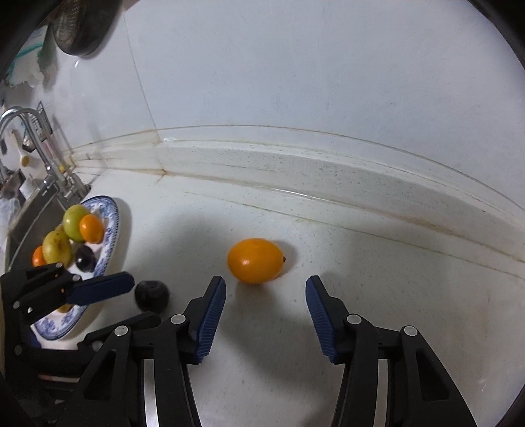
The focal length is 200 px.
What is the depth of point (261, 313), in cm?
12.8
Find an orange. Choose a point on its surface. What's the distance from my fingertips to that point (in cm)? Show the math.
Where the fingertips would meet: at (267, 282), depth ≈ 12.9 cm
Orange: at (256, 261), depth ≈ 12.3 cm
Ahead = object depth - fingertip depth = 12.3 - 12.9 = -0.6 cm
Right of the fingertips ≈ -0.7 cm
Down from the fingertips ≈ -1.5 cm
Distance = √(ahead² + right² + down²) = √((-0.6)² + (-0.7)² + (-1.5)²) = 1.8 cm
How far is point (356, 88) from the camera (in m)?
0.11
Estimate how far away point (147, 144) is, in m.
0.23
